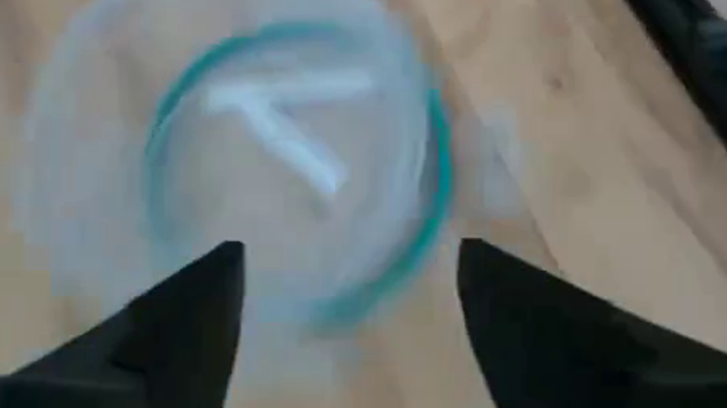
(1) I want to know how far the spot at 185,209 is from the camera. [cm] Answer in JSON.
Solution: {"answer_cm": 26.9}
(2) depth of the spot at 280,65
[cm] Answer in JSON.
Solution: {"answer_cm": 28.4}
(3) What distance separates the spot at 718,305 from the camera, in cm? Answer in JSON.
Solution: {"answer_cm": 25.1}
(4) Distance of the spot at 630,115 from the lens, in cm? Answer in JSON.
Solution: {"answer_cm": 27.2}
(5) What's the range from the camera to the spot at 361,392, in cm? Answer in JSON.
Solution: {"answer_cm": 24.8}
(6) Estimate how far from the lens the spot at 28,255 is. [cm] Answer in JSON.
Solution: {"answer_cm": 26.7}
